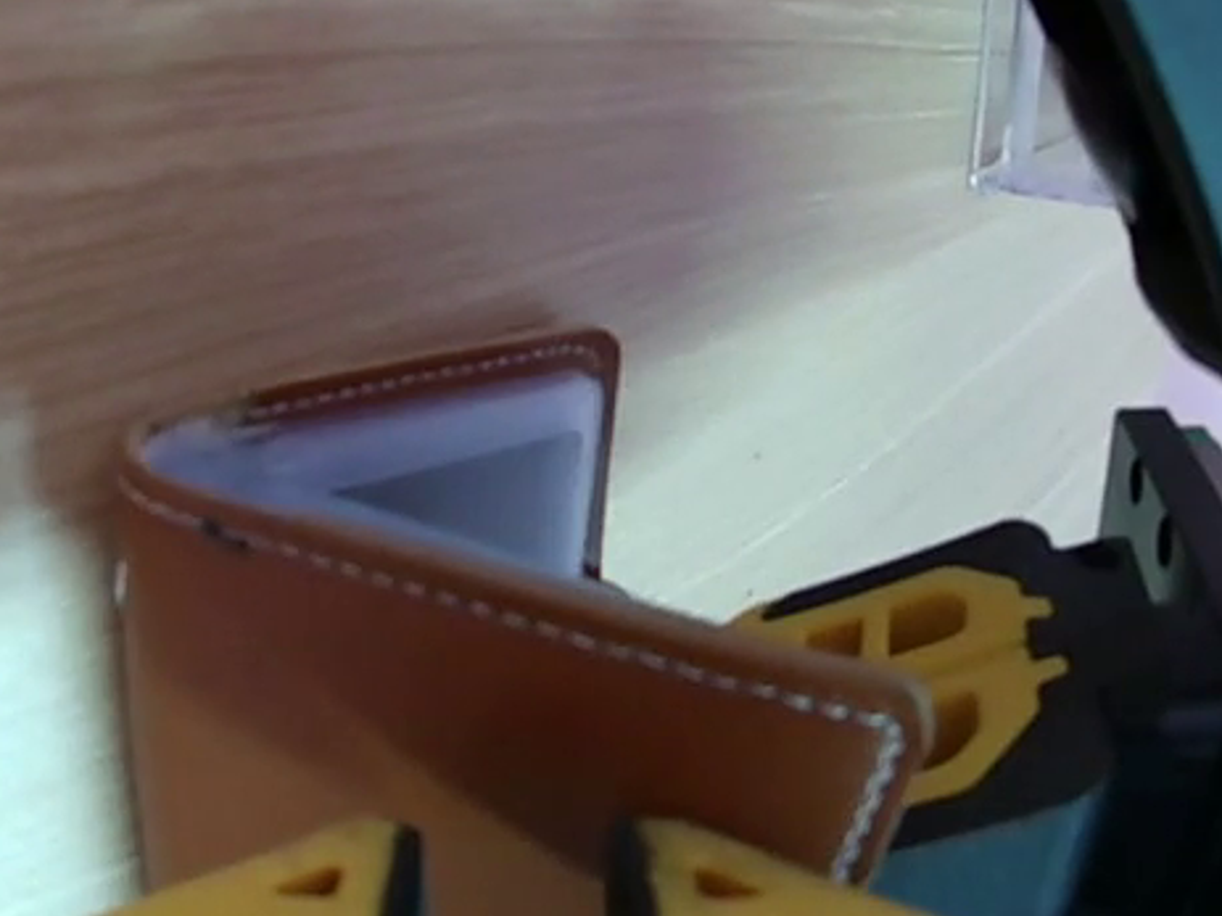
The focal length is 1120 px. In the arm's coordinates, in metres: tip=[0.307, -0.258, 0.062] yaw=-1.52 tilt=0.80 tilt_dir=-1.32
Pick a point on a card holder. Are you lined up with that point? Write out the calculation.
Card holder: pixel (489, 679)
Going straight down, the gripper lands at: (519, 855)
Gap right in the image ~ 0.002 m
Gap up in the image ~ 0.017 m
Image right, in the arm's axes = (cos(yaw), sin(yaw)) = (cos(-1.52), sin(-1.52)) = (0.051, -0.999)
Image up, in the arm's axes = (-sin(yaw), cos(yaw)) = (0.999, 0.051)
Move = gap right * image right + gap up * image up = 0.002 * (0.051, -0.999) + 0.017 * (0.999, 0.051) = (0.017, -0.001) m
New position = tip + move = (0.307, -0.258) + (0.017, -0.001) = (0.324, -0.259) m
Length of the move = sqrt(0.017**2 + (-0.001)**2) = 0.017 m
Lined up (within 0.02 m)? 0.017 < 0.02, so yes
